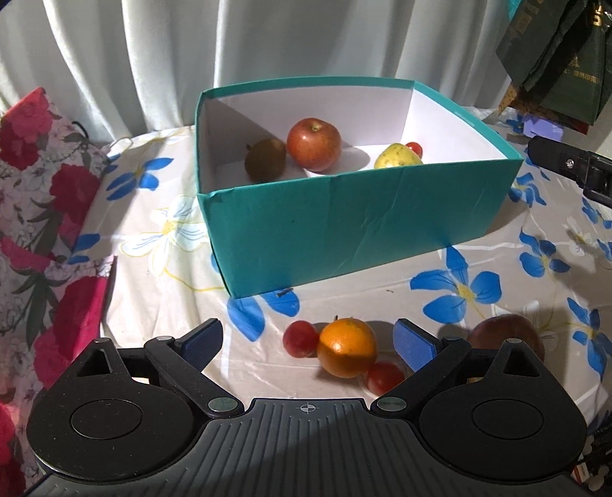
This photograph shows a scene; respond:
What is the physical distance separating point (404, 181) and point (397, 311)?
0.354 feet

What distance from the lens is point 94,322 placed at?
201mm

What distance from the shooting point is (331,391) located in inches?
7.27

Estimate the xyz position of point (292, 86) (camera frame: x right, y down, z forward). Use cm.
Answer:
(-1.6, -19.6, 29.8)

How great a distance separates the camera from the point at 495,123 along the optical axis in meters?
0.54

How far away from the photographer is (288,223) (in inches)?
7.08

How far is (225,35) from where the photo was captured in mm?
321

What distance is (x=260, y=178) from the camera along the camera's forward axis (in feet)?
1.03

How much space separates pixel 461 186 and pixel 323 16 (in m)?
0.38

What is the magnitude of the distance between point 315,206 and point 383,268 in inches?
4.39

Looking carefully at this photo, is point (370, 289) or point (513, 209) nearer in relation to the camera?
point (370, 289)

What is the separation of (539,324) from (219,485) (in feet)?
1.02

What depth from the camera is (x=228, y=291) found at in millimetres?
225

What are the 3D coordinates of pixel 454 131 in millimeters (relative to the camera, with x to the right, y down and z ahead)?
(181, -147, 293)

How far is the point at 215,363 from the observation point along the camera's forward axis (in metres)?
0.19

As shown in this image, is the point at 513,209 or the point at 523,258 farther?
the point at 513,209

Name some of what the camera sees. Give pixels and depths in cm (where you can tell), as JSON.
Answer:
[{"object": "small cherry tomato", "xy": [414, 147]}, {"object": "red floral cushion", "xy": [42, 214]}, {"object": "orange", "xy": [347, 347], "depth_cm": 17.0}, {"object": "reddish round fruit", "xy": [300, 338], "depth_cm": 18.9}, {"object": "brown kiwi", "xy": [266, 159], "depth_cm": 31.1}, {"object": "flowered tablecloth", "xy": [478, 268], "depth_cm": 25.7}]

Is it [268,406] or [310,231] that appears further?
[310,231]
